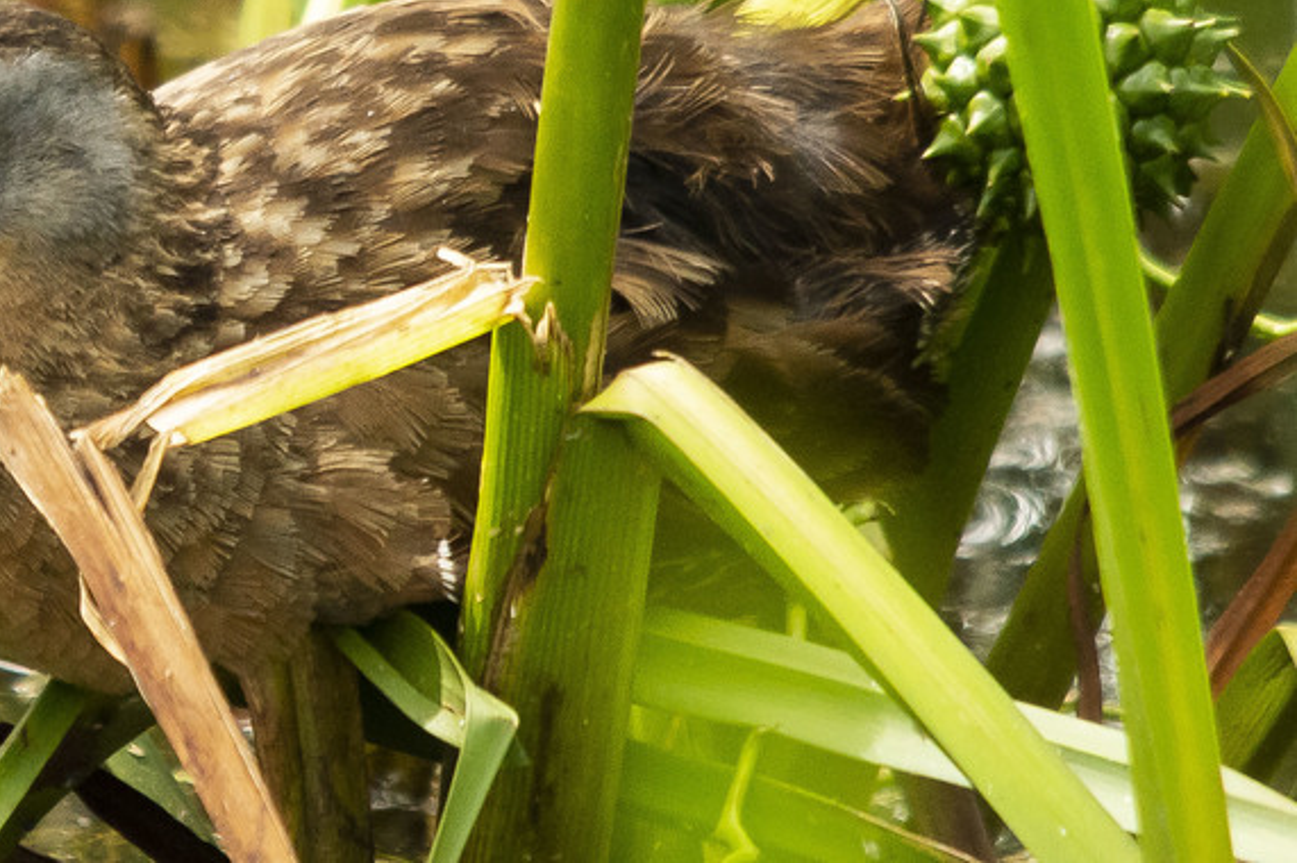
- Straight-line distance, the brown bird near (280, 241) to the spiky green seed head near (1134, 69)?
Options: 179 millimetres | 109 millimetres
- 109 millimetres
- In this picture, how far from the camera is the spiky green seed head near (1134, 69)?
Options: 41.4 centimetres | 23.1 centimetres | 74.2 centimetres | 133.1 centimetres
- 41.4 centimetres
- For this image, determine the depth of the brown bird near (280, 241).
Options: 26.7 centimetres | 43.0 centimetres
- 43.0 centimetres
